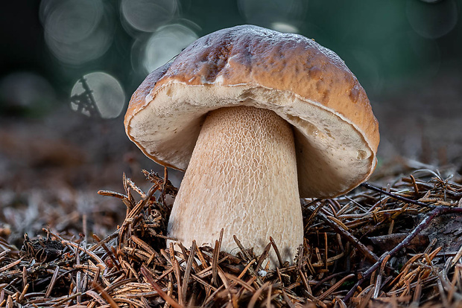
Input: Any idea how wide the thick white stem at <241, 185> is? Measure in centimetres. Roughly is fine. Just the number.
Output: 6
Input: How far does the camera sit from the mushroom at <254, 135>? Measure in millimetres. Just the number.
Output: 177
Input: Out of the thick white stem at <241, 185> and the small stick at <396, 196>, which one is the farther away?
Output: small stick
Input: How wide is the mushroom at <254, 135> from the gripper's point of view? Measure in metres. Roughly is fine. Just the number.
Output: 0.10
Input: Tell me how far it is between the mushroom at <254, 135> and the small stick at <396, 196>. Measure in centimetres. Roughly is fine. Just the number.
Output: 8
